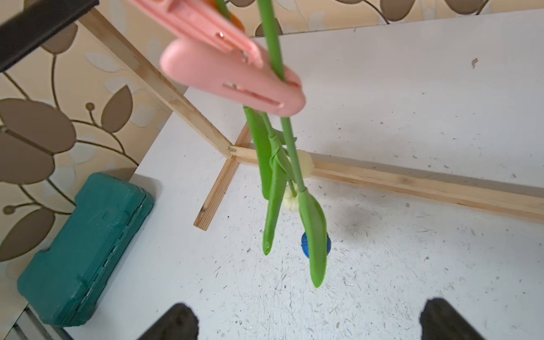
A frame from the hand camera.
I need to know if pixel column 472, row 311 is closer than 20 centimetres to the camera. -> no
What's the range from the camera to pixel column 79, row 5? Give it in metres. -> 0.146
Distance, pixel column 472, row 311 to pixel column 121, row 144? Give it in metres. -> 0.748
